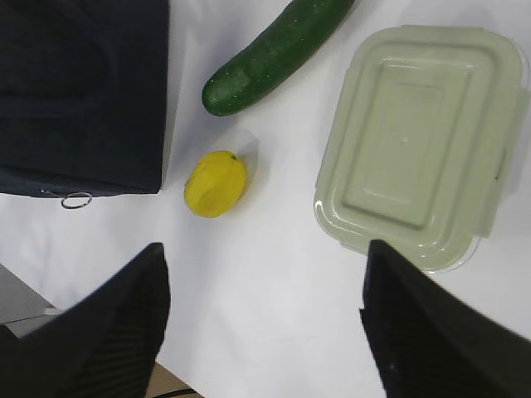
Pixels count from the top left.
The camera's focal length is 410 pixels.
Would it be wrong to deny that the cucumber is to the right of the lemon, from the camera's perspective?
yes
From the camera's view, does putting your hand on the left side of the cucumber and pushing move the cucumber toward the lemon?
no
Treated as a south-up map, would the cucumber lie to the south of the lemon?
yes
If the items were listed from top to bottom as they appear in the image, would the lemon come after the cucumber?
yes
